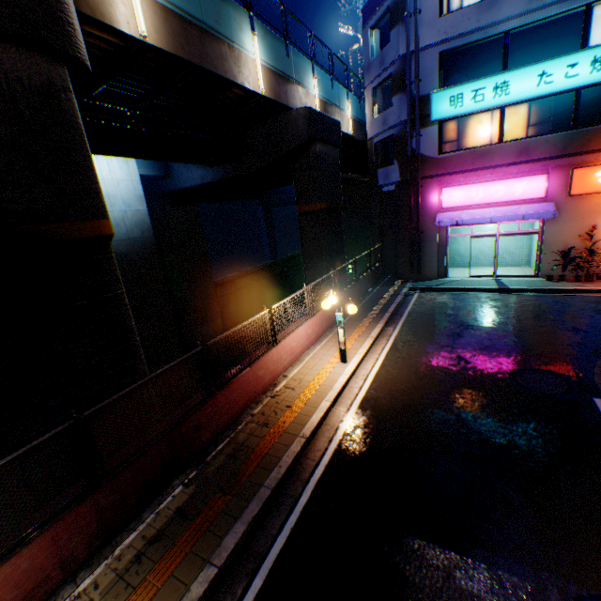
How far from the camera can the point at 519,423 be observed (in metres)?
6.57

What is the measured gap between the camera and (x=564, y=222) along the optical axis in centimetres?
1453

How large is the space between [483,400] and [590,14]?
55.5ft

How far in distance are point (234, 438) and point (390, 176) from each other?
667 inches

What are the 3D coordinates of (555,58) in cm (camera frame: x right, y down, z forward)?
(1085, -1029, 1279)

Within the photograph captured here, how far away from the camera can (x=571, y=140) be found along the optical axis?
13383mm

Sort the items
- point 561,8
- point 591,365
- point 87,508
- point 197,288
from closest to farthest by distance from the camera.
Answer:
1. point 87,508
2. point 591,365
3. point 561,8
4. point 197,288

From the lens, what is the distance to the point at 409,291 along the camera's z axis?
663 inches

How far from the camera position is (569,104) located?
13539 millimetres

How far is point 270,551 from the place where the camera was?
466 centimetres

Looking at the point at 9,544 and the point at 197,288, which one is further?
the point at 197,288

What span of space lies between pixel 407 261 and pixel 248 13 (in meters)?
13.8

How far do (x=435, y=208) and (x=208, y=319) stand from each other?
18.1m

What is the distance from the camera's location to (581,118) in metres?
13.5

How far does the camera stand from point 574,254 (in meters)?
14.7

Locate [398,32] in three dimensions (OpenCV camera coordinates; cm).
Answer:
(495, -1352, 1516)

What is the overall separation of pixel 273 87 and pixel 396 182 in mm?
8723

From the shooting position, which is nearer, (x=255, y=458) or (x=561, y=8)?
(x=255, y=458)

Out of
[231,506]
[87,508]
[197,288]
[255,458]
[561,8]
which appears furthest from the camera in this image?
[197,288]

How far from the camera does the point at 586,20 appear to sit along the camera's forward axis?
12227 millimetres

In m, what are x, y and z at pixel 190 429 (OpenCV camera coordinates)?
(-2.30, 2.69, 6.26)

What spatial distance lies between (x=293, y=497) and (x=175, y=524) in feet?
6.68

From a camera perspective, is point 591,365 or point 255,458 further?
point 591,365
